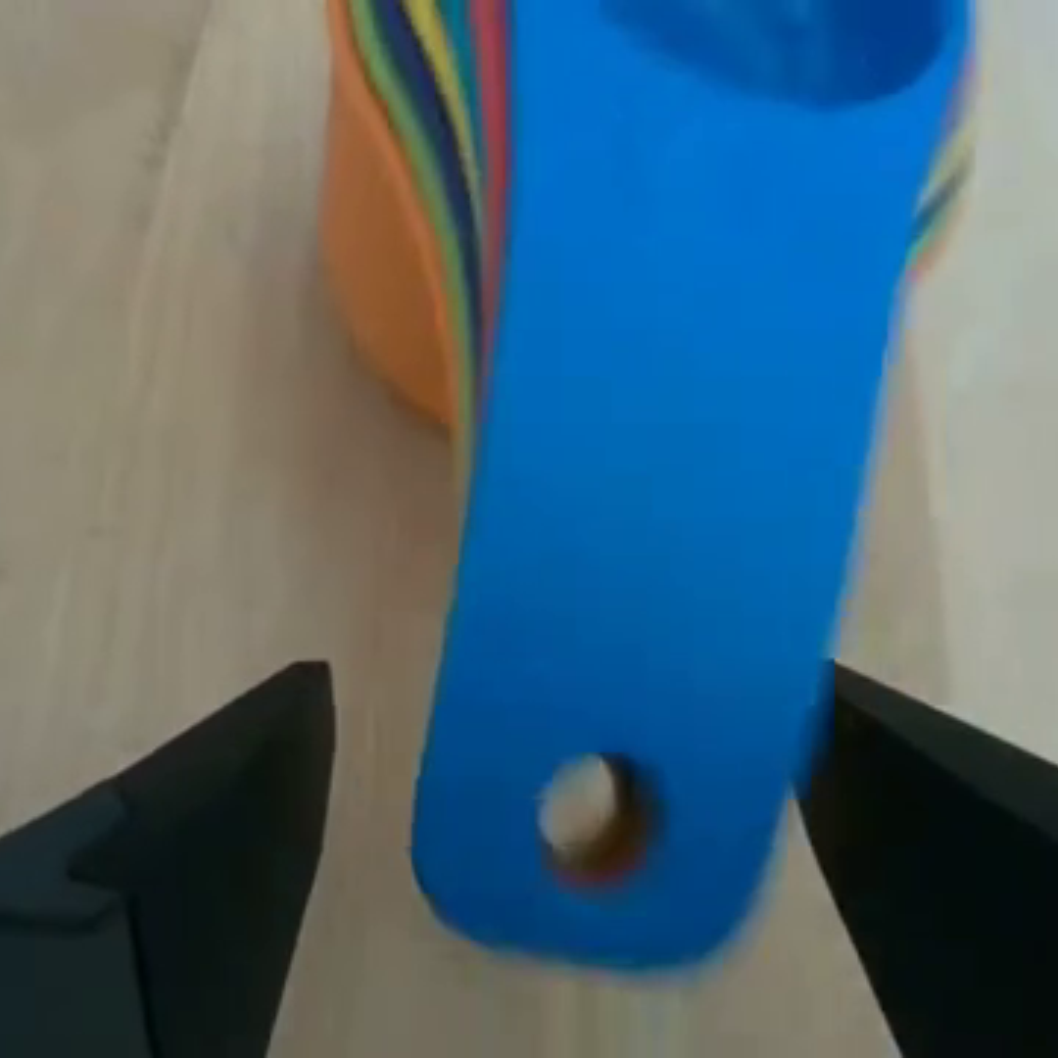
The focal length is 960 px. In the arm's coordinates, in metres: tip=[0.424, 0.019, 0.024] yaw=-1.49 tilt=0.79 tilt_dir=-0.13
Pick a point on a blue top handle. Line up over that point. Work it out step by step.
Blue top handle: at (650, 559)
Going straight down, the gripper lands at: (554, 696)
Error right in the picture ≈ -0.004 m
Error up in the picture ≈ 0.000 m
Picture right, in the arm's axes = (cos(yaw), sin(yaw)) = (cos(-1.49), sin(-1.49)) = (0.081, -0.997)
Picture up, in the arm's axes = (-sin(yaw), cos(yaw)) = (0.997, 0.081)
Move = error right × picture right + error up × picture up = -0.004 × (0.081, -0.997) + 0.000 × (0.997, 0.081) = (0.000, 0.004) m
New position = tip + move = (0.424, 0.019) + (0.000, 0.004) = (0.424, 0.023) m
Distance to move = √(0.000² + 0.004²) = 0.004 m
Lined up already (within 0.02 m)? 0.004 < 0.02, so yes
